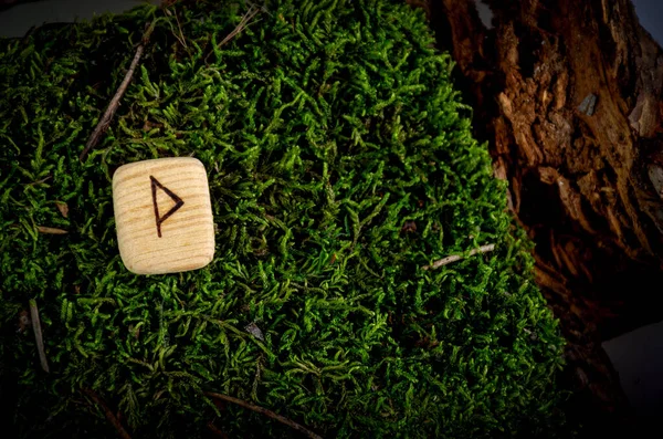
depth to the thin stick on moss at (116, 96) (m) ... 0.12
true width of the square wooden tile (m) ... 0.02
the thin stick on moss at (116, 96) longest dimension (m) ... 0.03
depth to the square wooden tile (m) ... 0.10
